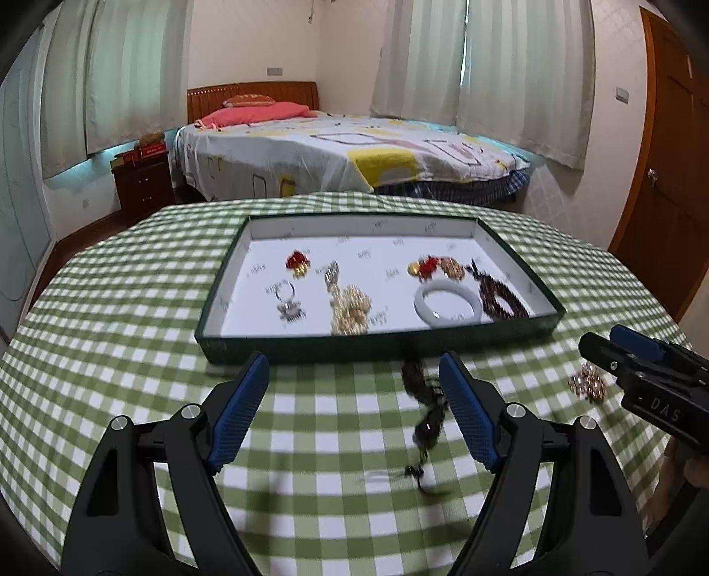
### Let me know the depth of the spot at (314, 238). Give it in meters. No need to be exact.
roughly 0.35 m

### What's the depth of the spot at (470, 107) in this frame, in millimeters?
roughly 1400 mm

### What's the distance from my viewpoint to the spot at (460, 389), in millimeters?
roughly 83 mm

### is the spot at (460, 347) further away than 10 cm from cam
yes

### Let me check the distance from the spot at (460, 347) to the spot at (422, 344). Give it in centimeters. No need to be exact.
roughly 4 cm

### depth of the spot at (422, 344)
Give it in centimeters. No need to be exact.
roughly 20 cm

